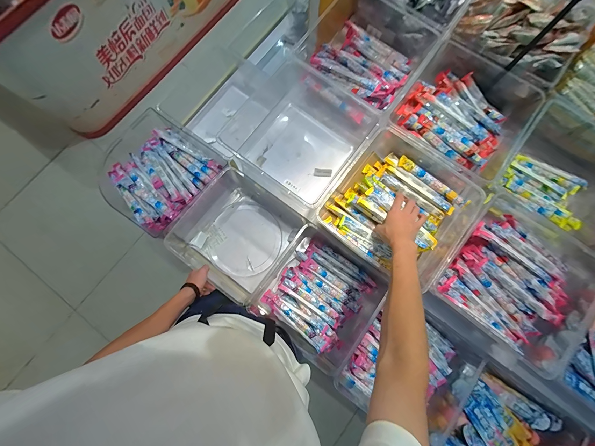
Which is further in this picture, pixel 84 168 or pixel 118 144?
pixel 84 168

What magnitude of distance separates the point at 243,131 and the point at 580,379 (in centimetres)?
114.8

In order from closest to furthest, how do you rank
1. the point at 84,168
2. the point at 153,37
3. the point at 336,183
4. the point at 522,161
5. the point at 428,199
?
the point at 336,183
the point at 428,199
the point at 522,161
the point at 153,37
the point at 84,168

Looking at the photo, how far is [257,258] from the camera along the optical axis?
33.35 inches

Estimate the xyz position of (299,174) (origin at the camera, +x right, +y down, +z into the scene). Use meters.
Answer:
(0.005, -0.149, 0.786)

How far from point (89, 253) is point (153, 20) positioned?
1.661 meters

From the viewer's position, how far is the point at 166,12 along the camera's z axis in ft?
5.107

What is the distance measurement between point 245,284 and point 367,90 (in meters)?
0.685

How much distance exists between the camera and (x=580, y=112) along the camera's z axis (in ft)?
2.143

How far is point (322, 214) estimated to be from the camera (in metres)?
0.690

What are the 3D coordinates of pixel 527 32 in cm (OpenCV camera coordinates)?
(59.2, -49.1, 65.4)

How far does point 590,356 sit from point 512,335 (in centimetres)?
17.4

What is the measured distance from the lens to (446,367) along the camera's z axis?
0.724 m

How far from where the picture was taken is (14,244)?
171.0 centimetres

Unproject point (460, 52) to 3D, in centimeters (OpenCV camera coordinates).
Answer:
(47.6, -49.8, 74.0)

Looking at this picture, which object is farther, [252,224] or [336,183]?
[252,224]

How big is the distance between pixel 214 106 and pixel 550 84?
1015 millimetres

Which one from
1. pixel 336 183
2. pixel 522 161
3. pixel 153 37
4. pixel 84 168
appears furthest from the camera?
pixel 84 168

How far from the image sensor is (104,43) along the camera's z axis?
1.360 meters

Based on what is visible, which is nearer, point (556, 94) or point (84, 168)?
point (556, 94)

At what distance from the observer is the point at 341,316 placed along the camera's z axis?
760 mm

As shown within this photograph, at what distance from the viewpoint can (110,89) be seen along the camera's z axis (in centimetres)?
154.8

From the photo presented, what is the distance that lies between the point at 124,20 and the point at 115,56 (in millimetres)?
189
